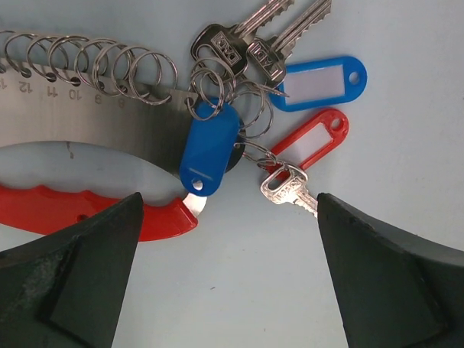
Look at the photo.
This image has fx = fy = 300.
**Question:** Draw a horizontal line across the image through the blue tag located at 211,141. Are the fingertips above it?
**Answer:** No.

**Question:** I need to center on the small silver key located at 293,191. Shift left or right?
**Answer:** right

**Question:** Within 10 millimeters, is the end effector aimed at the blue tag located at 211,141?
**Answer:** No.

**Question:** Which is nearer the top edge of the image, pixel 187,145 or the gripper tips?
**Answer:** Pixel 187,145.

